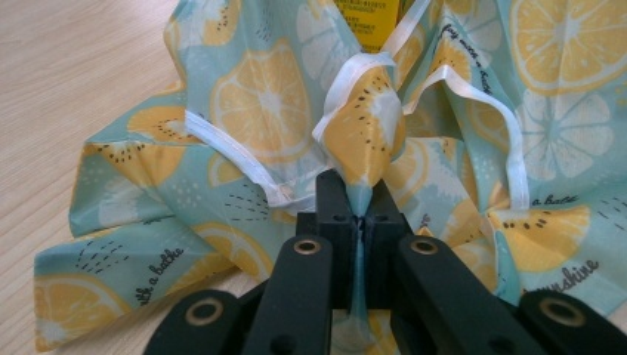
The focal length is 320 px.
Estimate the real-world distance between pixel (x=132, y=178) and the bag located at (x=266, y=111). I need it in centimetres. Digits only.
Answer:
6.0
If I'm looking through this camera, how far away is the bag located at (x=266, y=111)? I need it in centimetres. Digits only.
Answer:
12.9
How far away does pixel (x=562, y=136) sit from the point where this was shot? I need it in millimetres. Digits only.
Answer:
135
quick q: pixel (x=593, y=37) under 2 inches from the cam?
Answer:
No.
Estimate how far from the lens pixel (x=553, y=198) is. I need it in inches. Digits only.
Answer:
5.2
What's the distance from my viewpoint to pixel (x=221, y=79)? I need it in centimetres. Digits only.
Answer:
13.4
